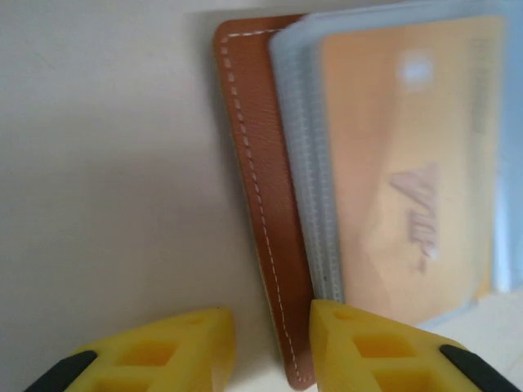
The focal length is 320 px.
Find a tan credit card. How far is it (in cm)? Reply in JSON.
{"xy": [411, 90], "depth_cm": 9.0}
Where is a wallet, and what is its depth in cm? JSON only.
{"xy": [240, 40], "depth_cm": 7.5}
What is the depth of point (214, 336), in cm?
7.6
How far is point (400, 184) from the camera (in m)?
0.093
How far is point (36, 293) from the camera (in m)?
0.073
